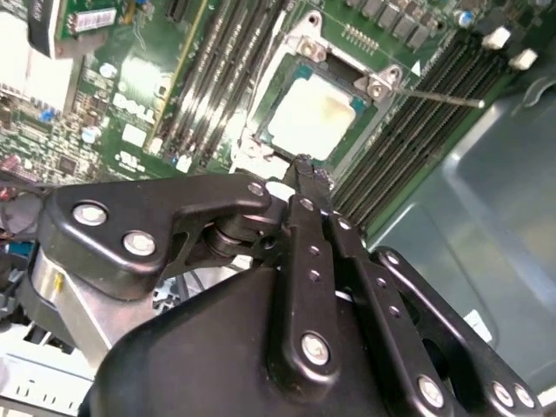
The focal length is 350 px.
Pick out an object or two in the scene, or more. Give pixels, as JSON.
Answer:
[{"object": "thin lever", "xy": [434, 96]}]

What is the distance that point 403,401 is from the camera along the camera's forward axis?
62 mm

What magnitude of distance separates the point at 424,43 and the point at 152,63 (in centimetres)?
15.6

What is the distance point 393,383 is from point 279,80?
17.6 centimetres

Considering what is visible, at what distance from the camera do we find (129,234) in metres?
0.071

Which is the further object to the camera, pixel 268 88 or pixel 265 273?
pixel 268 88

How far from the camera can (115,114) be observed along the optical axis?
219 mm

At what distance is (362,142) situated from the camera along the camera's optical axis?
22.2 centimetres

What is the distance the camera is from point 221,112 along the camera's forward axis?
21.4cm

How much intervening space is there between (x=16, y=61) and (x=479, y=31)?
0.252 metres

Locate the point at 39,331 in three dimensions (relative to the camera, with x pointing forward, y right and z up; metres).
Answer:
(0.237, -0.165, -0.087)

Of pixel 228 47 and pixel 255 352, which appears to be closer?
pixel 255 352

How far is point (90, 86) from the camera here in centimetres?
21.0

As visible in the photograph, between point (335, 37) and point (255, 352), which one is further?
point (335, 37)

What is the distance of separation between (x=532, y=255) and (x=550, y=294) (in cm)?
1.9

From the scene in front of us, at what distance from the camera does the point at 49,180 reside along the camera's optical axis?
24.8 centimetres

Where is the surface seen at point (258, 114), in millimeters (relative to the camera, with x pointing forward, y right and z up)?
(214, -11, 58)

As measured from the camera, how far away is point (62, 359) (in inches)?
9.25
